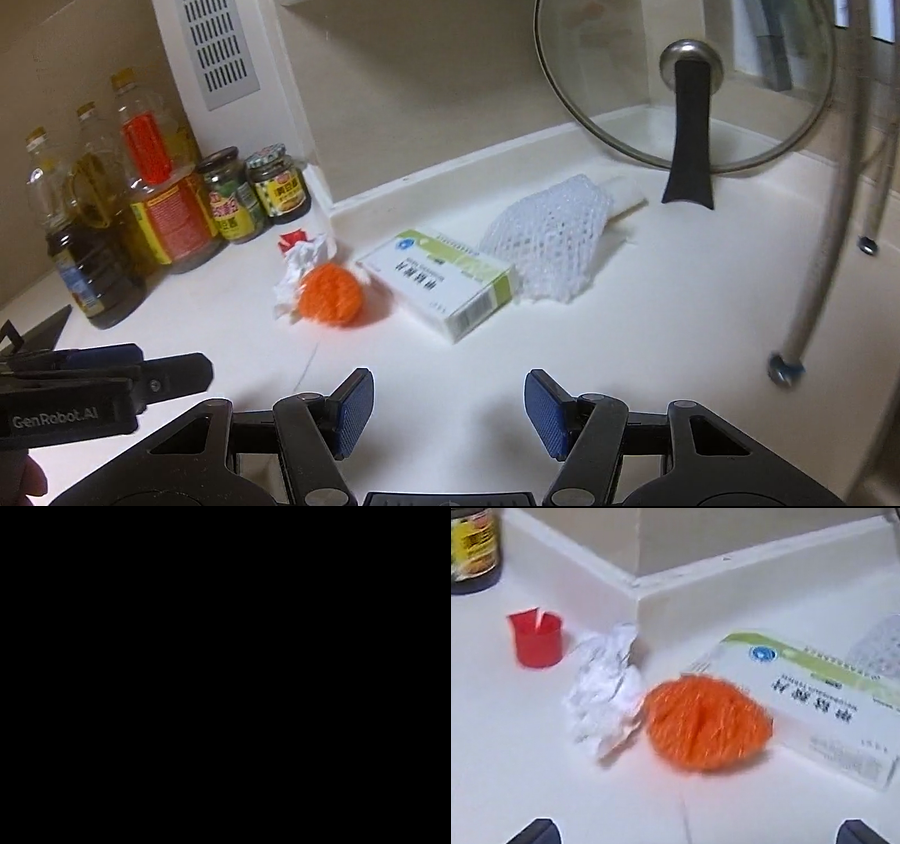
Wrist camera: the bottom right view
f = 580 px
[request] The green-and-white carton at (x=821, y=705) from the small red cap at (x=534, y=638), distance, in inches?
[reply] 7.4 inches
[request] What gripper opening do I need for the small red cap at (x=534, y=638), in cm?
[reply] 3.5 centimetres
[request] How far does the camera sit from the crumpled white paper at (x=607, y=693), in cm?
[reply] 31.7 centimetres
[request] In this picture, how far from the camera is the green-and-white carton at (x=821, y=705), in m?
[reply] 0.332 metres
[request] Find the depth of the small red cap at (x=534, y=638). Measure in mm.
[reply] 369 millimetres
